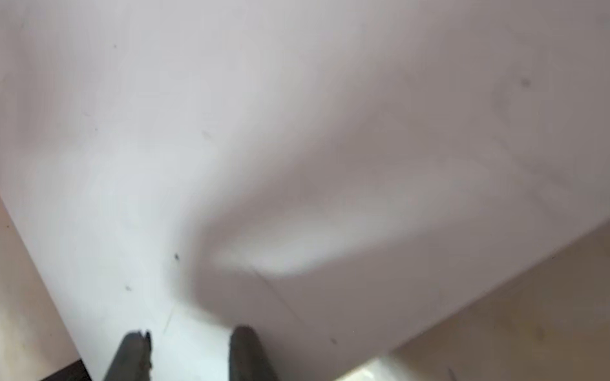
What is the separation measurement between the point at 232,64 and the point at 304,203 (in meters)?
0.030

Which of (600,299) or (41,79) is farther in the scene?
(41,79)

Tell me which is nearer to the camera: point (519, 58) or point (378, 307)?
point (519, 58)

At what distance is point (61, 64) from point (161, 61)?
0.134 ft

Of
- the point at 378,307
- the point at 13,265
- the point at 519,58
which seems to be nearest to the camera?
the point at 519,58

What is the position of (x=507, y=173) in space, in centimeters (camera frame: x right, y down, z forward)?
(2.8, -0.3, 7.4)

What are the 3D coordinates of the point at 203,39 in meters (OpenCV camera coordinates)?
(-0.021, -0.030, 0.089)

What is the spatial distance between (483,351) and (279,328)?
3.8 centimetres

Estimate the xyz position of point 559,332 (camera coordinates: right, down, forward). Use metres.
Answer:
(0.041, 0.021, 0.093)

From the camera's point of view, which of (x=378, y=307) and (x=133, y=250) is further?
(x=133, y=250)

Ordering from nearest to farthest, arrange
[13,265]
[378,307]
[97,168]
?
1. [378,307]
2. [97,168]
3. [13,265]

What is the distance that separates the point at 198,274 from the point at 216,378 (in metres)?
0.025

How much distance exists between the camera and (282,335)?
10.1 cm

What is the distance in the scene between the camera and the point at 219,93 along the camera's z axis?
91 mm

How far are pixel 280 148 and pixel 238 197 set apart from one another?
0.016m

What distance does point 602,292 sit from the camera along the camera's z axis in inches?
3.48

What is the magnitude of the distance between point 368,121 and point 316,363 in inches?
1.90

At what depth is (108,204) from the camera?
0.116m

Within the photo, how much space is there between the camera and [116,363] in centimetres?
8.5

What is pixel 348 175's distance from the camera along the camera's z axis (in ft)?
0.278

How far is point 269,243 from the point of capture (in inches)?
3.78

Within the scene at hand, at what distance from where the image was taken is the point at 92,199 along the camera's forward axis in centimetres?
11.9

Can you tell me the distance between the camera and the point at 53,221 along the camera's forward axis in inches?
5.18
